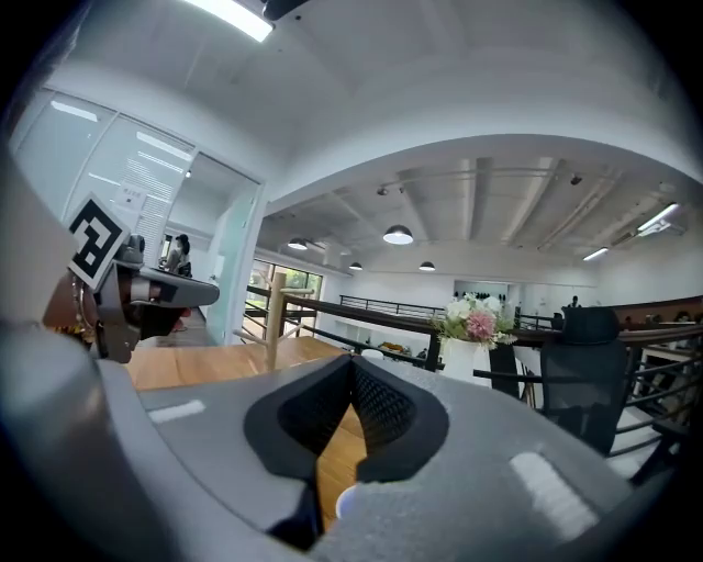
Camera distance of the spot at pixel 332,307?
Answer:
Approximately 1.17m
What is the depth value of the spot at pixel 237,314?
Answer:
Approximately 1.75m
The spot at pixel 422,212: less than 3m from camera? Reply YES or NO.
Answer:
NO
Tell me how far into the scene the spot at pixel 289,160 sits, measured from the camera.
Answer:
Approximately 2.03m
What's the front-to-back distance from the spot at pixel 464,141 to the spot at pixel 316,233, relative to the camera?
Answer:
Approximately 5.19m
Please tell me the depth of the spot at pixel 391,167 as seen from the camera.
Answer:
Approximately 1.17m
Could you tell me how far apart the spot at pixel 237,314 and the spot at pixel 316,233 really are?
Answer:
Approximately 4.67m
